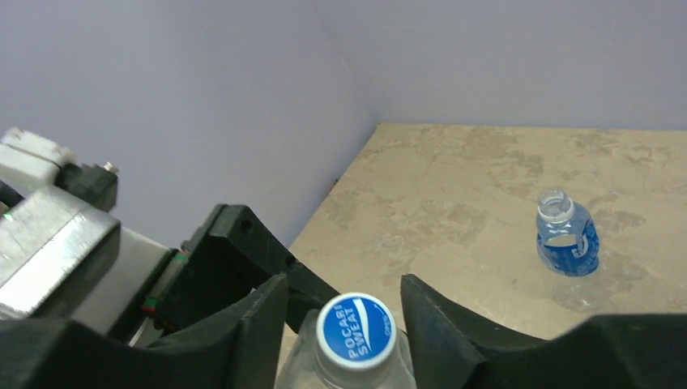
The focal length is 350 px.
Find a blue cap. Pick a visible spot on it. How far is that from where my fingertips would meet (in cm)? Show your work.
Where the fingertips would meet: pixel (344, 285), depth ~ 14.6 cm
Blue cap: pixel (356, 324), depth ~ 12.6 cm
Ahead = object depth - fingertip depth = 12.6 - 14.6 = -2.0 cm
Right of the fingertips ~ 0.5 cm
Down from the fingertips ~ 0.9 cm
Total distance = sqrt(ahead**2 + right**2 + down**2) = sqrt((-2.0)**2 + 0.5**2 + 0.9**2) = 2.2 cm
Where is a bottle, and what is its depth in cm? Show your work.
Location: (566, 231)
Edge pixels: (538, 232), (595, 232)
Size in the image = 595 - 538 = 57 px
Physical size ~ 6.1 cm
Distance from the camera = focal length * physical size / size in the image = 350 * 6.1 / 57 = 37.5 cm
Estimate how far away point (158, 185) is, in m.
0.630
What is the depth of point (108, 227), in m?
0.111
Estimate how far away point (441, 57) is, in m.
0.702
